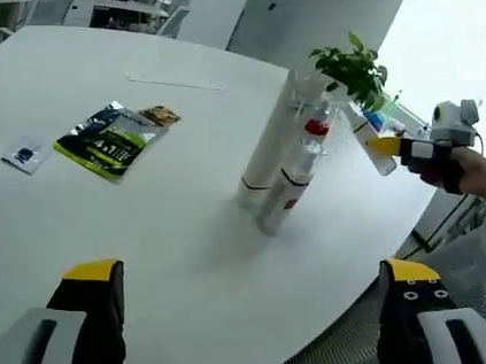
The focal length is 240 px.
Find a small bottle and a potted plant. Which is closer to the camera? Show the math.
Small bottle: at (292, 182), depth ≈ 25.0 cm
Potted plant: at (356, 70), depth ≈ 93.2 cm
Compare the depths: 25.0 < 93.2
Closer to the camera: small bottle
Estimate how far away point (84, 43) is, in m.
0.595
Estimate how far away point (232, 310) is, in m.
0.188
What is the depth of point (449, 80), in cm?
170.0
